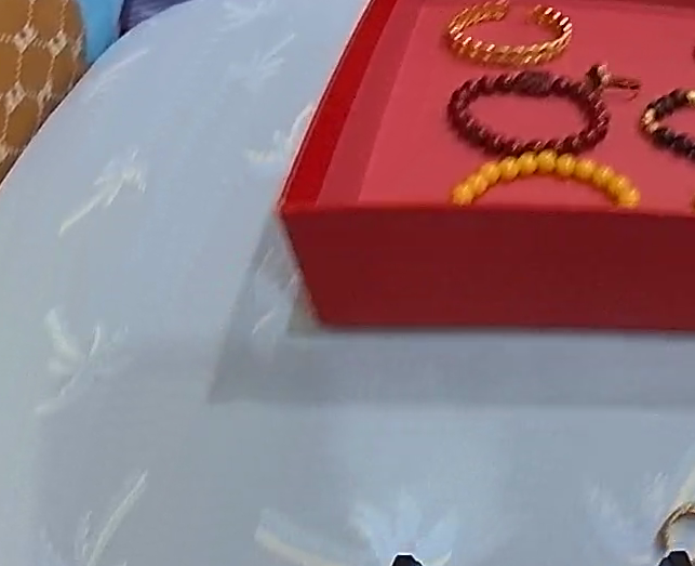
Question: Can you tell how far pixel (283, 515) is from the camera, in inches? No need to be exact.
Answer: Approximately 7 inches.

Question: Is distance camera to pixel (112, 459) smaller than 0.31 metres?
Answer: yep

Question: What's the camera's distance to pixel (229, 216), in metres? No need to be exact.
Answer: Close to 0.25 metres.

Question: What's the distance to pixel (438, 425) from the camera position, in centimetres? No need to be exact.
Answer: Approximately 18 centimetres.

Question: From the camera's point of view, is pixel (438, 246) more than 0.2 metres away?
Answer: nope

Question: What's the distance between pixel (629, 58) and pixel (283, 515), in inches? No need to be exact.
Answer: Approximately 10 inches.

